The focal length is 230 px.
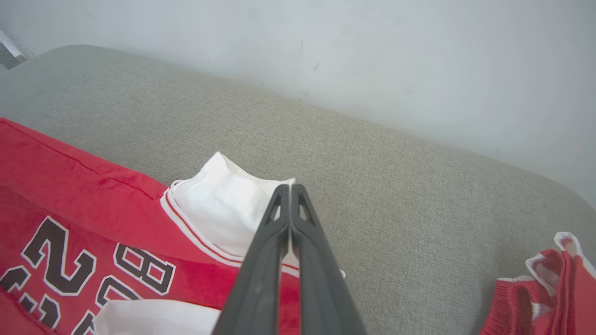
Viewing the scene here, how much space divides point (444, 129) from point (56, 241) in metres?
0.56

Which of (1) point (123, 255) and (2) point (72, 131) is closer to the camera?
(1) point (123, 255)

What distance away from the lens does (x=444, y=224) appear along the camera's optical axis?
245 millimetres

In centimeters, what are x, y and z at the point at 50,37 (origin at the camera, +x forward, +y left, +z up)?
(62.4, 73.0, 38.9)

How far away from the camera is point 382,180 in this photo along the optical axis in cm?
27.2

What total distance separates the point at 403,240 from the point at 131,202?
273 millimetres

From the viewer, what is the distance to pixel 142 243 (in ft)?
0.67

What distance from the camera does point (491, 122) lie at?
1.239 ft

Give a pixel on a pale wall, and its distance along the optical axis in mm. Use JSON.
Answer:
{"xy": [372, 56], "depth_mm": 370}

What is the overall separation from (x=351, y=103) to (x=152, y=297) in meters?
0.42

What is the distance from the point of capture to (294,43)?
40.2cm

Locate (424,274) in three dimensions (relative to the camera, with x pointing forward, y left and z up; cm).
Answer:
(21.3, -12.2, -10.1)

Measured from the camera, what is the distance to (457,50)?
1.052 feet

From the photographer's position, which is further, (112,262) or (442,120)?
(442,120)

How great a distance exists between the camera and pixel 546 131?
351 millimetres

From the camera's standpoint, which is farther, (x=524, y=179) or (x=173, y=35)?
(x=173, y=35)

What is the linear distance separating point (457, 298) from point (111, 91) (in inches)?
20.17

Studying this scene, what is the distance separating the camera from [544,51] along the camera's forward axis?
0.28 m
